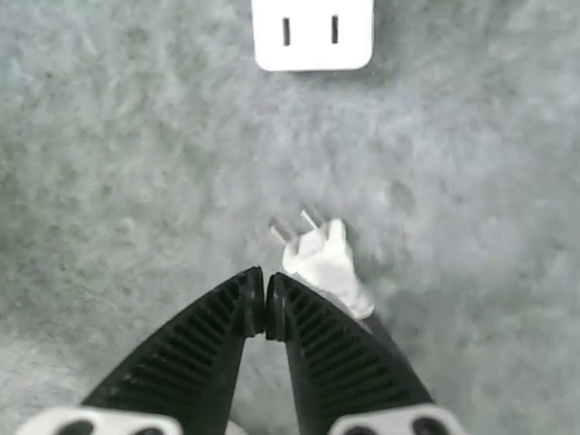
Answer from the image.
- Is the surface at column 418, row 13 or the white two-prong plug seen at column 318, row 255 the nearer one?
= surface at column 418, row 13
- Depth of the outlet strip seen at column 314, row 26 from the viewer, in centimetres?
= 10.7
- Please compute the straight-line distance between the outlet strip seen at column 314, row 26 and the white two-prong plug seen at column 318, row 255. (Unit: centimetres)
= 7.8
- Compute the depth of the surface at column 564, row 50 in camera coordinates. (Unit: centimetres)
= 12.1
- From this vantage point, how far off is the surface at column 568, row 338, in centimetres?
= 17.0
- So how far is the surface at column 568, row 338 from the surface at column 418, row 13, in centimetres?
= 13.7
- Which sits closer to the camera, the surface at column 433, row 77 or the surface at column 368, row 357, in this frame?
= surface at column 368, row 357
